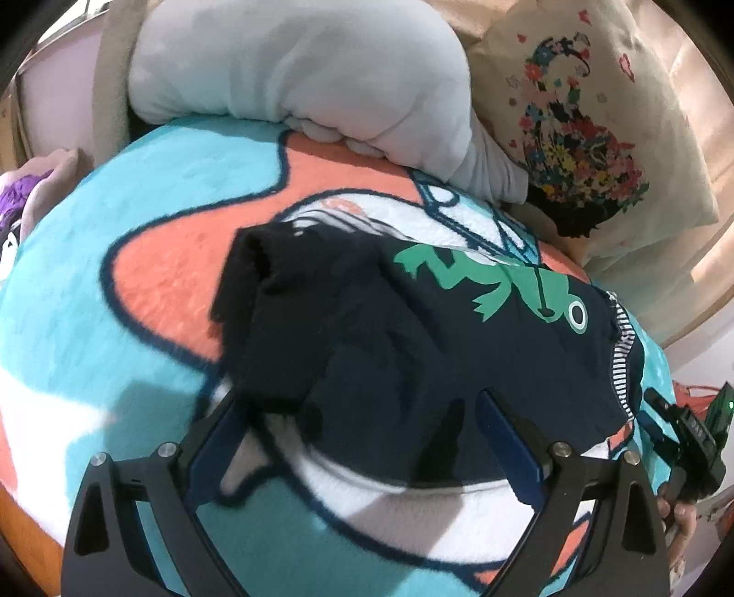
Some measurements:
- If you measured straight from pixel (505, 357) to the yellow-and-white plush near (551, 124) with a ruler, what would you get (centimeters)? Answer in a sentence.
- I don't see any yellow-and-white plush in this image.
- Give a pixel on a grey pillow, and its distance along the optical axis in centimeters.
- (298, 77), 16.0cm
- Point to a floral pillow, then give the depth in centimeters.
- (573, 137), 16.8cm
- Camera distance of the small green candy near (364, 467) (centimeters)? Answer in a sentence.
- I don't see any small green candy in this image.
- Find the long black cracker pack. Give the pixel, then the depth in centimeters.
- I can't see the long black cracker pack here.
